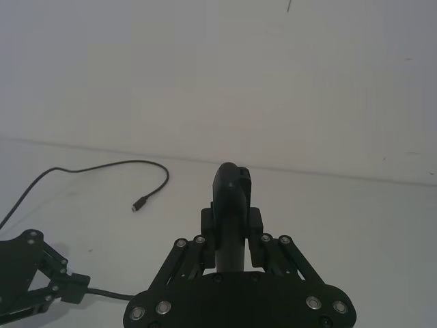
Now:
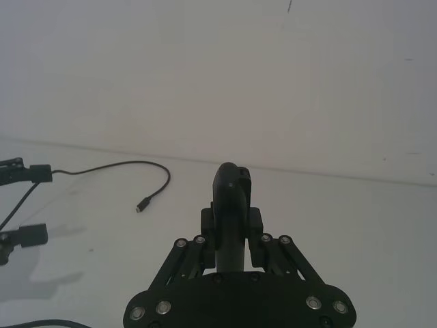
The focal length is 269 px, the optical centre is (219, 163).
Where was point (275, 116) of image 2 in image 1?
[275, 116]
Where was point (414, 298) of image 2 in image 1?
[414, 297]
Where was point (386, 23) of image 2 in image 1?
[386, 23]
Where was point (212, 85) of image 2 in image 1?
[211, 85]
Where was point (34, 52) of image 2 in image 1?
[33, 51]
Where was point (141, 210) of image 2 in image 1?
[136, 209]
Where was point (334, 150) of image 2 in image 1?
[333, 150]
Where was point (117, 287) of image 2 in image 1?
[115, 285]
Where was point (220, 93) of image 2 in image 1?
[220, 93]
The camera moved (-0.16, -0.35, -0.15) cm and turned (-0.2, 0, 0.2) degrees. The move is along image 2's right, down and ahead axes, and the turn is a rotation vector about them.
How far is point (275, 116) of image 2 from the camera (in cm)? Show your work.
Same point in image 1: (275, 116)
Lens distortion: small
Without the rotation = (275, 116) rotated by (0.2, 0, -0.2) degrees = (275, 115)
Disparity in y = 115 − 116 = -1 px, too small to triangulate
Depth ≈ 59.0 cm
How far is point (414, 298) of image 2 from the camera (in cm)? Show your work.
Same point in image 1: (414, 297)
Lens distortion: small
Without the rotation = (414, 297) rotated by (0.2, 0, -0.2) degrees = (414, 295)
Disparity in y = 295 − 298 = -3 px, too small to triangulate
Depth ≈ 33.2 cm
